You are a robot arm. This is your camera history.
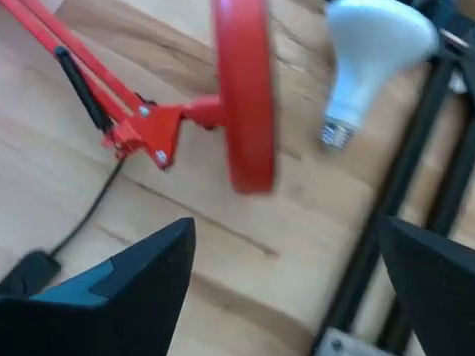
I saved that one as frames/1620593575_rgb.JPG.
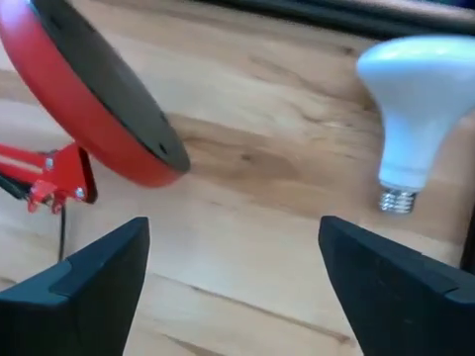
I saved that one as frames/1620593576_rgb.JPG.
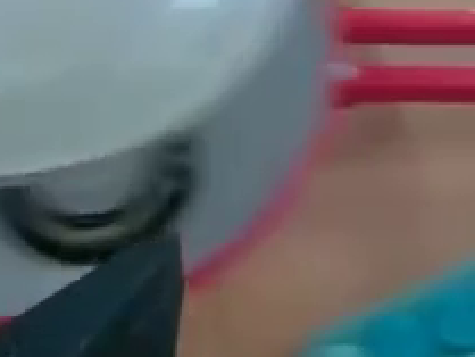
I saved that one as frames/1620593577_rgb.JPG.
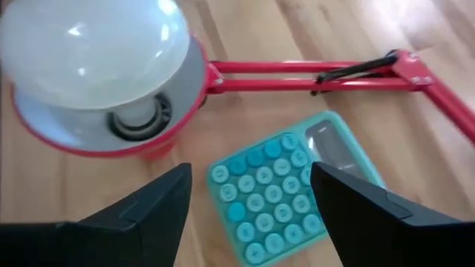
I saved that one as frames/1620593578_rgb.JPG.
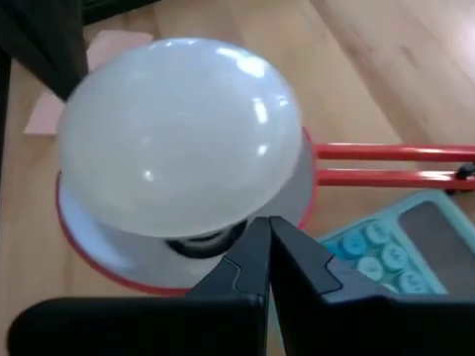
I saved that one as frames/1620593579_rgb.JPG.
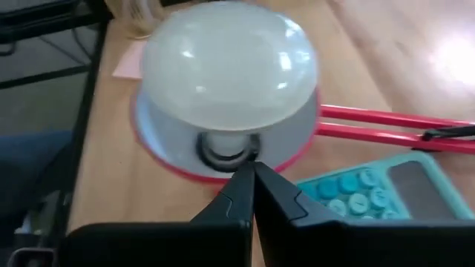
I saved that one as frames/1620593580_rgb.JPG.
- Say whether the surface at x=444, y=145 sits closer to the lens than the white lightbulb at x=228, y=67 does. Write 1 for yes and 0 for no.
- 0
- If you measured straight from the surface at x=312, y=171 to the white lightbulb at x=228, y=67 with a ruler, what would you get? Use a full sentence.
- As the crow flies, the surface at x=312, y=171 to the white lightbulb at x=228, y=67 is 6.8 inches.
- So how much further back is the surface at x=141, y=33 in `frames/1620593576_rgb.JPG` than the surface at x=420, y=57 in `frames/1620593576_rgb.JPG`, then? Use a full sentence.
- Depth-wise, the surface at x=141, y=33 in `frames/1620593576_rgb.JPG` exceeds the surface at x=420, y=57 in `frames/1620593576_rgb.JPG` by 3.6 inches.
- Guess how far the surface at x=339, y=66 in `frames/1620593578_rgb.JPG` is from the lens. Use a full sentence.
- From where the picture was taken, the surface at x=339, y=66 in `frames/1620593578_rgb.JPG` is about 10.8 inches away.
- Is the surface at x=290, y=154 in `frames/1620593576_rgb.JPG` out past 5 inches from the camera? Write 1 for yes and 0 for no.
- 1
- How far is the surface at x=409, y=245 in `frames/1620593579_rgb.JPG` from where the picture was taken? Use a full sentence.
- In camera coordinates, the surface at x=409, y=245 in `frames/1620593579_rgb.JPG` has a depth of 8.7 inches.
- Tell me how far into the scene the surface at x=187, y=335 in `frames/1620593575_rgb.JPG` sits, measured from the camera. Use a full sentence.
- Along the camera's viewing axis, the surface at x=187, y=335 in `frames/1620593575_rgb.JPG` is 10.5 inches out.
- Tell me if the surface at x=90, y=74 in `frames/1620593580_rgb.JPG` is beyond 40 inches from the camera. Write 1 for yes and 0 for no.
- 0
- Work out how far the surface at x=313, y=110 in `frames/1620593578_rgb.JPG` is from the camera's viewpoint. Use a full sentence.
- The camera sees the surface at x=313, y=110 in `frames/1620593578_rgb.JPG` at a depth of 11.2 inches.
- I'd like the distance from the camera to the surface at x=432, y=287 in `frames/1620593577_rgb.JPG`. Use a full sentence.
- The surface at x=432, y=287 in `frames/1620593577_rgb.JPG` lies at roughly 9.5 inches from the camera.
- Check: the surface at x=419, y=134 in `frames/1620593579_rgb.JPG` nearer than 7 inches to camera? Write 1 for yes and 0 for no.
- 0
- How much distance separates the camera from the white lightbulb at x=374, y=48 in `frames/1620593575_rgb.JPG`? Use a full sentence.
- The distance from the camera to the white lightbulb at x=374, y=48 in `frames/1620593575_rgb.JPG` is 9.5 inches.
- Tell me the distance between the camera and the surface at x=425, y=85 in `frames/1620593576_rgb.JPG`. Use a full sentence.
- The surface at x=425, y=85 in `frames/1620593576_rgb.JPG` lies at roughly 8.1 inches from the camera.
